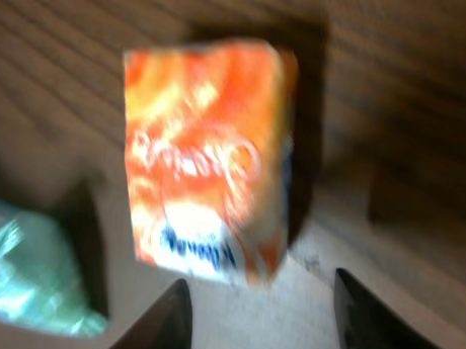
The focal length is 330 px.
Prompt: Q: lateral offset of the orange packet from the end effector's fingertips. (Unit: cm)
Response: 1.4 centimeters to the left

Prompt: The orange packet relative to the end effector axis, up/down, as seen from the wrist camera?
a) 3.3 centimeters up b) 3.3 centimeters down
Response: a

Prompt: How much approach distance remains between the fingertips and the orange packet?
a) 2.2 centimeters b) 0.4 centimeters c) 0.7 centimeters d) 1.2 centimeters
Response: a

